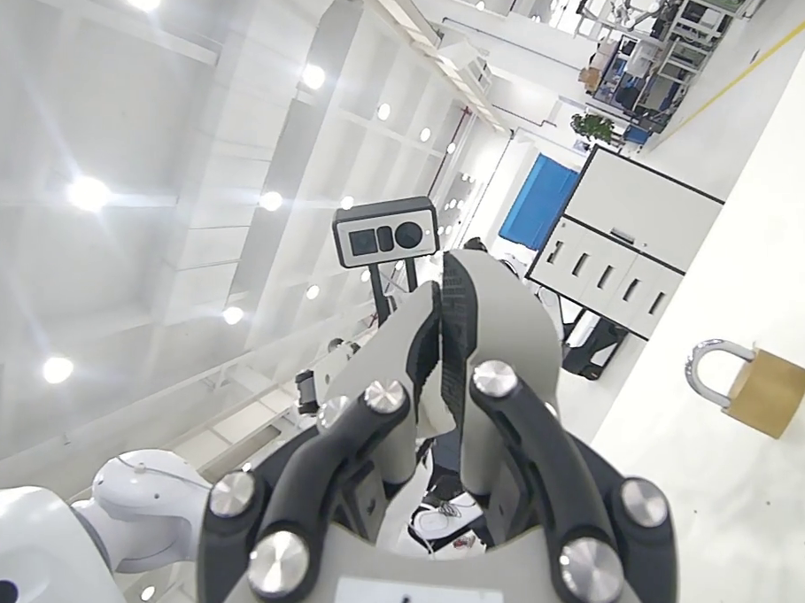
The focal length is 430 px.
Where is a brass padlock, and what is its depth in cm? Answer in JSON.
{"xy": [763, 390], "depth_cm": 25.9}
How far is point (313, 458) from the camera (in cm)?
8.6
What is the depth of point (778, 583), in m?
0.207
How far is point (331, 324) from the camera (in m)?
7.315
